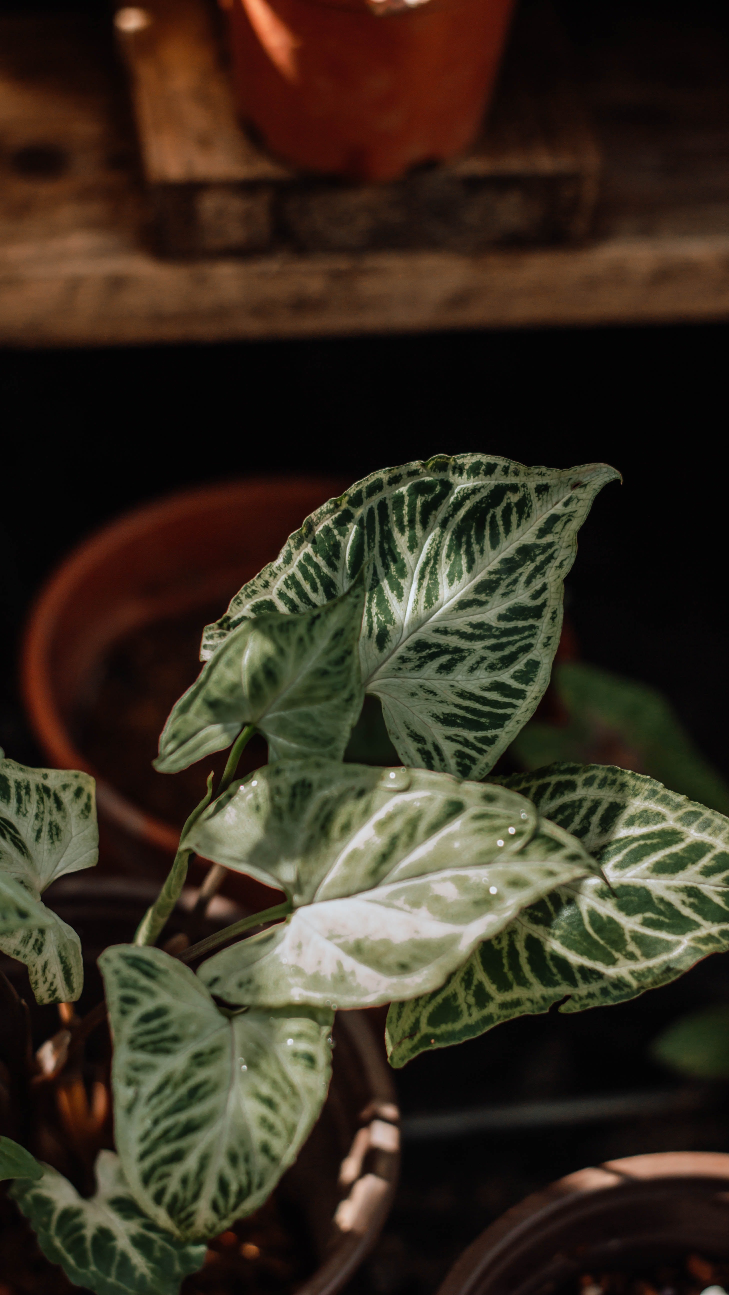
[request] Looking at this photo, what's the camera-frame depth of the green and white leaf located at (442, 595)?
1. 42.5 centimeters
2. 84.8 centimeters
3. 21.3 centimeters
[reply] 1. 42.5 centimeters
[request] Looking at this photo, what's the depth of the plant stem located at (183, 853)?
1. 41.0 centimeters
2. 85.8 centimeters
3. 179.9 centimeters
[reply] 1. 41.0 centimeters
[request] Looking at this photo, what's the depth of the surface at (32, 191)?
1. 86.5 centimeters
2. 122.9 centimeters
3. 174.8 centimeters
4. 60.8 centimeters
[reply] 4. 60.8 centimeters
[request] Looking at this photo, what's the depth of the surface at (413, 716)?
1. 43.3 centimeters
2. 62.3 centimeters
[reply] 1. 43.3 centimeters
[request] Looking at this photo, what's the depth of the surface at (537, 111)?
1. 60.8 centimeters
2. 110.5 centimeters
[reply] 1. 60.8 centimeters
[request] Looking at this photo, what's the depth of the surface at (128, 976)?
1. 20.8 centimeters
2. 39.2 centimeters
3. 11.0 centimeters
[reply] 2. 39.2 centimeters
